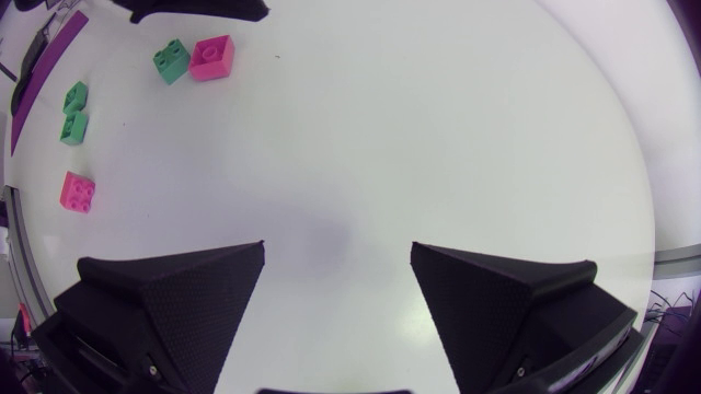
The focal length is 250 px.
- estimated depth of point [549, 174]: 178 millimeters
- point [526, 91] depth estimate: 198 millimeters
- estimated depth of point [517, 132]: 184 millimeters
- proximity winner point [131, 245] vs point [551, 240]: point [131, 245]
